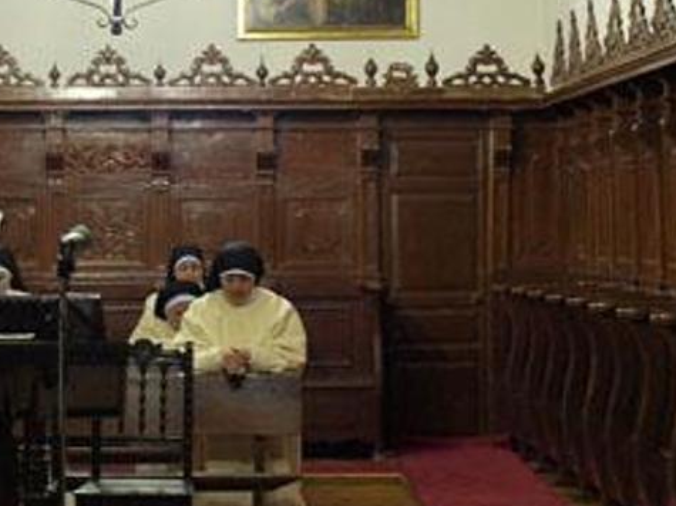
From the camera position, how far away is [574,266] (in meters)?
13.8

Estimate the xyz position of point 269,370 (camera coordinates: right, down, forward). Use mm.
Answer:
(-345, 593, 10369)

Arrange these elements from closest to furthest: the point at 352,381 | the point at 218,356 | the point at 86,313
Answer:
the point at 86,313 < the point at 218,356 < the point at 352,381

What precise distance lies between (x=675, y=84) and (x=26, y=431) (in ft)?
15.6

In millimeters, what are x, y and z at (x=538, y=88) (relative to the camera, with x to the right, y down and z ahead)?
(1379, -1130, 14210)

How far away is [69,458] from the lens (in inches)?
453

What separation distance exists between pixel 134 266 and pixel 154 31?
2.14 meters

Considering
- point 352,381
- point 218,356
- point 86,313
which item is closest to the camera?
point 86,313

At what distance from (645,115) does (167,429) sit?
337 cm

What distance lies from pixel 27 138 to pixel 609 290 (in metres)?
4.54

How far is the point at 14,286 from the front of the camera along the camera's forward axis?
1190cm

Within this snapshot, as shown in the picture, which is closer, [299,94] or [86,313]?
[86,313]

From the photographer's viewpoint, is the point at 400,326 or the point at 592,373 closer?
the point at 592,373

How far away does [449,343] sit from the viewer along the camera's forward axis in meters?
14.4

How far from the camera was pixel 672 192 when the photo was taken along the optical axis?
36.6 feet

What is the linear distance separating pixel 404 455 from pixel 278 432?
3.67m

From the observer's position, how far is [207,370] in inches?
403

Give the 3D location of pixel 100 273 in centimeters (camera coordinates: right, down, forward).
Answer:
(-162, 14, 1395)

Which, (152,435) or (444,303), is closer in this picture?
(152,435)

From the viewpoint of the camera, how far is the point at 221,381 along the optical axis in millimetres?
10143

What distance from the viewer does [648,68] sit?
1071 centimetres

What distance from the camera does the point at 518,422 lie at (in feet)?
43.9

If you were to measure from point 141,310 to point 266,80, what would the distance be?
6.07ft
